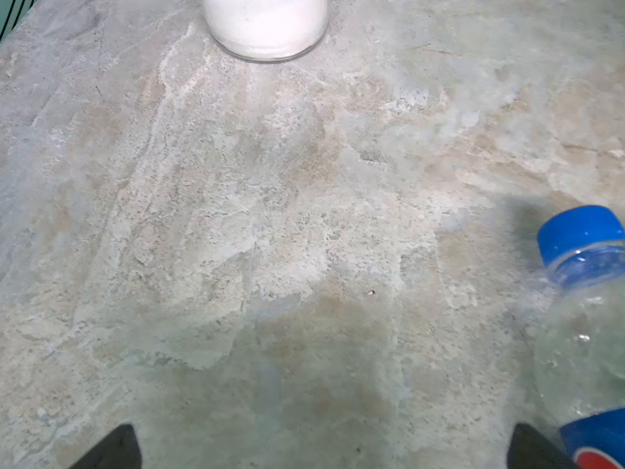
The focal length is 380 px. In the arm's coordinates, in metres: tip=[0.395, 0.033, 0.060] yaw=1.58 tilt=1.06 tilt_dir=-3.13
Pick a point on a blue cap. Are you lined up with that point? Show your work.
Blue cap: at (588, 225)
Where the gripper would land if lowered vertically: (321, 459)
Error right in the image ≈ 0.104 m
Error up in the image ≈ 0.069 m
Image right, in the arm's axes = (cos(yaw), sin(yaw)) = (cos(1.58), sin(1.58)) = (-0.009, 1.000)
Image up, in the arm's axes = (-sin(yaw), cos(yaw)) = (-1.000, -0.009)
Move = error right × image right + error up × image up = 0.104 × (-0.009, 1.000) + 0.069 × (-1.000, -0.009) = (-0.070, 0.103) m
New position = tip + move = (0.395, 0.033) + (-0.070, 0.103) = (0.325, 0.136) m
Length of the move = √((-0.070)² + 0.103²) = 0.125 m
Lined up (within 0.02 m)? 0.125 ≥ 0.02, so no
